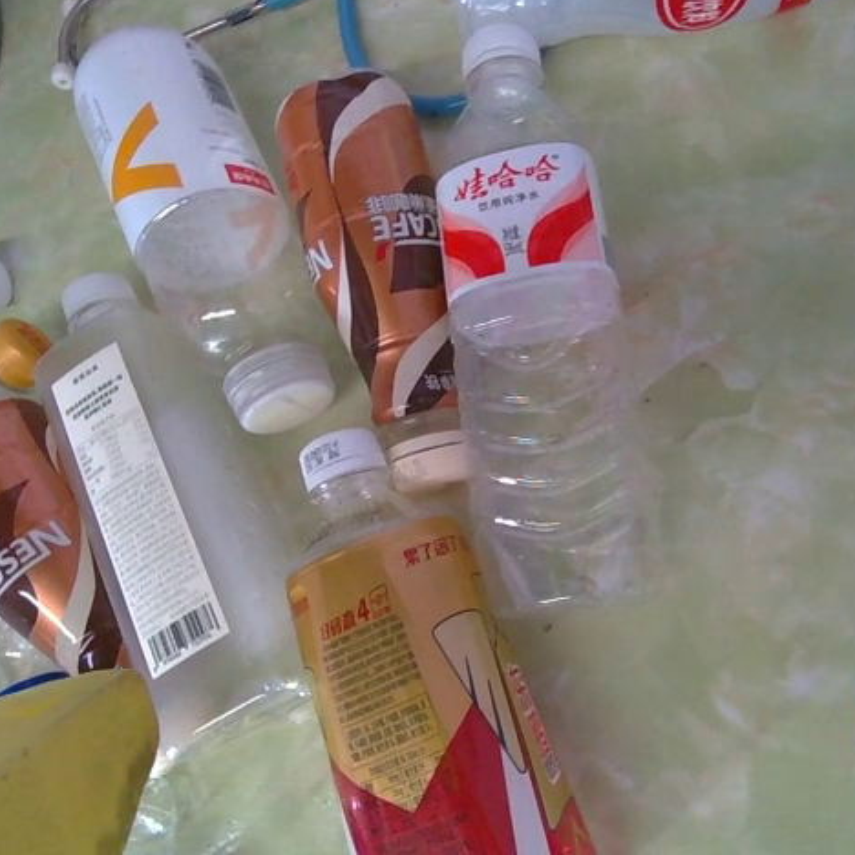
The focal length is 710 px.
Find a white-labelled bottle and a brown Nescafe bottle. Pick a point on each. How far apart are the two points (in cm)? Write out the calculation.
White-labelled bottle: pixel (192, 554), depth ≈ 24.7 cm
Brown Nescafe bottle: pixel (348, 132), depth ≈ 26.7 cm
Offset in the image plane ≈ 16.3 cm
Depth offset = 26.7 − 24.7 = 2.0 cm
Straight-line distance = √(offset in the image plane² + depth offset²) = √(16.3² + 2.0²) = 16.4 cm
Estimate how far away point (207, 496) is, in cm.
26.1
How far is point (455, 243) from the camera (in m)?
0.247
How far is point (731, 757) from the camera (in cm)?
24.2
